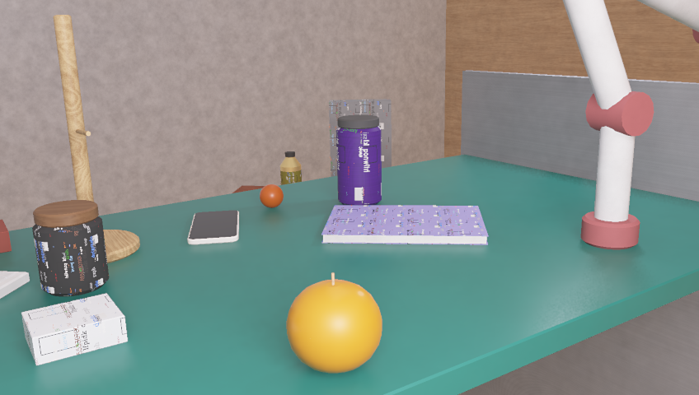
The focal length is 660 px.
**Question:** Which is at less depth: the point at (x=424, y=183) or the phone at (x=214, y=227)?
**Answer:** The phone at (x=214, y=227), it seems.

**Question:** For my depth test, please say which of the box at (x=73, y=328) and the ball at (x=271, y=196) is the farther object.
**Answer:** Probably the ball.

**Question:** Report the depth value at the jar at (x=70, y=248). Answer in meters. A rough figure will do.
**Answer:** Close to 0.74 m.

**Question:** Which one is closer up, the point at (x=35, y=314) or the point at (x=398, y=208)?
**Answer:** The nearer one is the point at (x=35, y=314).

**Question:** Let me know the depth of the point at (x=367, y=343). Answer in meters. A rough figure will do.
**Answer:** It's 0.55 m away.

